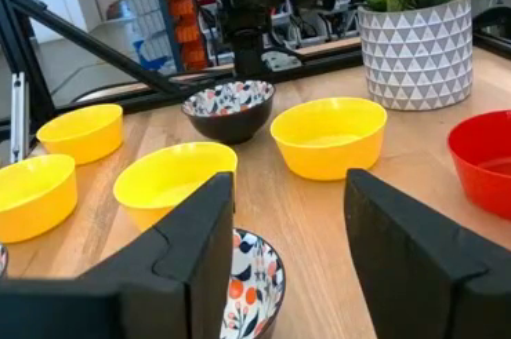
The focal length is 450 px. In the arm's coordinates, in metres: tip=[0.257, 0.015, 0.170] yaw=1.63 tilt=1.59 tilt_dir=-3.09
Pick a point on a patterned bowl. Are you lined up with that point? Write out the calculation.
Patterned bowl: at (247, 274)
Spot straight below the gripper: below the picture
Offset right in the picture ~ -0.040 m
Offset up in the picture ~ 0.149 m
Picture right, in the arm's axes = (cos(yaw), sin(yaw)) = (cos(1.63), sin(1.63)) = (-0.059, 0.998)
Picture up, in the arm's axes = (-sin(yaw), cos(yaw)) = (-0.998, -0.059)
Move = offset right * picture right + offset up * picture up = -0.040 * (-0.059, 0.998) + 0.149 * (-0.998, -0.059) = (-0.146, -0.049) m
Target = tip + move = (0.257, 0.015) + (-0.146, -0.049) = (0.111, -0.034) m
Length of the move = sqrt((-0.146)**2 + (-0.049)**2) = 0.154 m
Lined up (within 0.02 m)? 0.154 >= 0.02, so no
